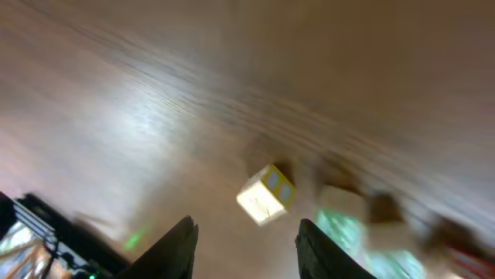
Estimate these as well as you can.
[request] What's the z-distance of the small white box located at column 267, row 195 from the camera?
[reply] 18.7 centimeters
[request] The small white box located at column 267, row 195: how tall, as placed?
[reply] 2.8 centimeters
